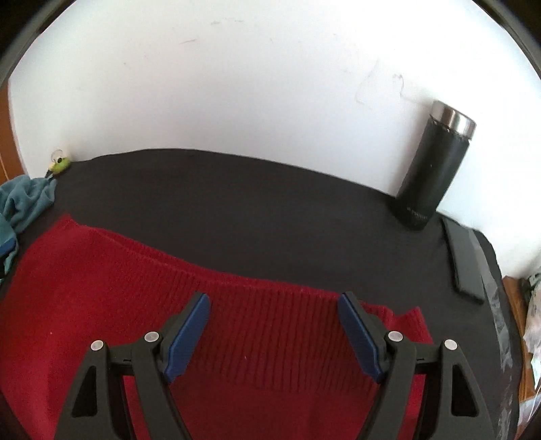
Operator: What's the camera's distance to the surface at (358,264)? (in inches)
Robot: The depth is 8.3 in.
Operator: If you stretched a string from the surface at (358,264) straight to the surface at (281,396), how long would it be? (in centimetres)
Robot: About 15.8 cm, straight-line.
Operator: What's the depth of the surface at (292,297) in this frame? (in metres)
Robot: Maybe 0.137 m.
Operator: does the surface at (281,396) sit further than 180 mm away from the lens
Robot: no
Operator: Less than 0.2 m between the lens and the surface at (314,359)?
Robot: yes
